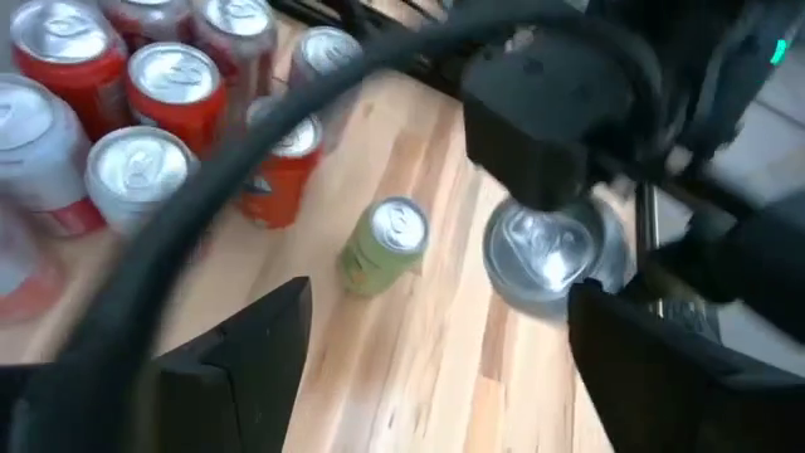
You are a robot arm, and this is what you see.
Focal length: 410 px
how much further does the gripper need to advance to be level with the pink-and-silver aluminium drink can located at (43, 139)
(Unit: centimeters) 14.7 cm.
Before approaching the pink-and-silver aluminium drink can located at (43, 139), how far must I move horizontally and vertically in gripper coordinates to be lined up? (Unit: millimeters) Left by 228 mm, then up by 22 mm.
